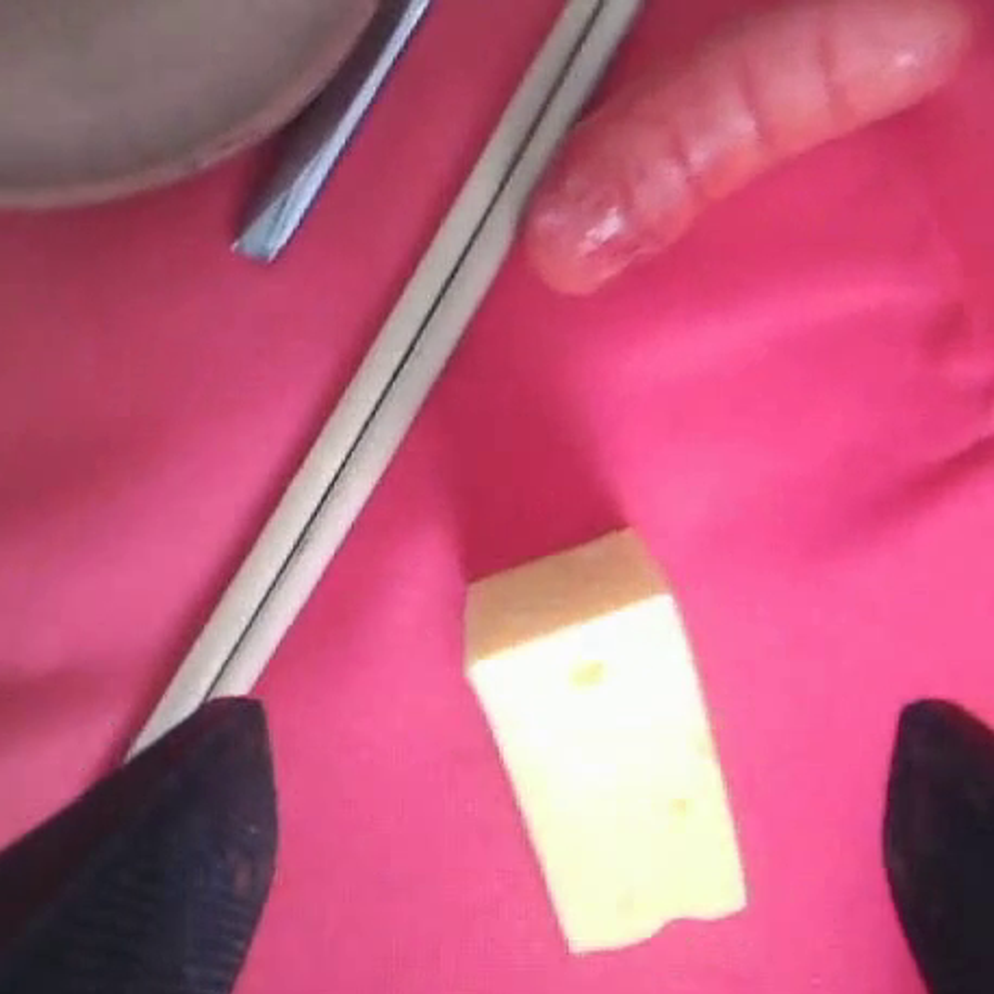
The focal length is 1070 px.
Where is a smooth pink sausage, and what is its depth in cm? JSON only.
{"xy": [732, 129], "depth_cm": 19.4}
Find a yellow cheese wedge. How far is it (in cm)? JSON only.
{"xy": [615, 814], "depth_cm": 16.8}
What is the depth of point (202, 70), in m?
0.216
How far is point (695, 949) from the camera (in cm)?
18.8
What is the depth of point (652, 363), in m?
0.208
